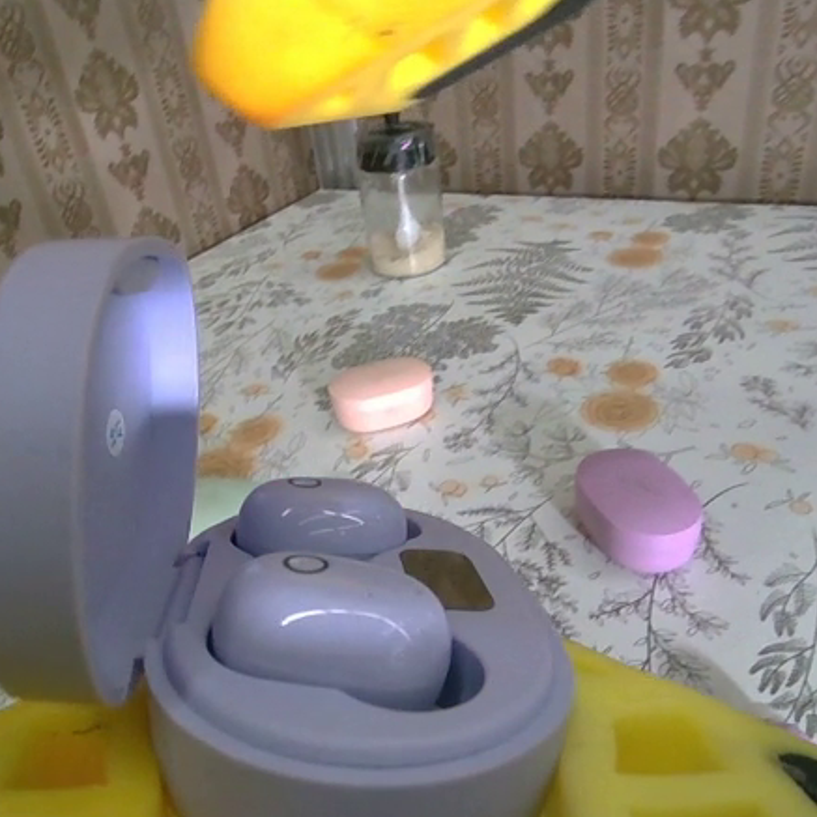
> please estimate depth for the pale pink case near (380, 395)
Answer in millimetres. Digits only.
396
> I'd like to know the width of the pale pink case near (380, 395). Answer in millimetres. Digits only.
40
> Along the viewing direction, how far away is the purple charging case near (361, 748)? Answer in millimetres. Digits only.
51
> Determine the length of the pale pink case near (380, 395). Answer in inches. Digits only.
2.2
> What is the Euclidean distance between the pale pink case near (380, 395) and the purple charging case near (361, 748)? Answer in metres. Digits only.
0.347
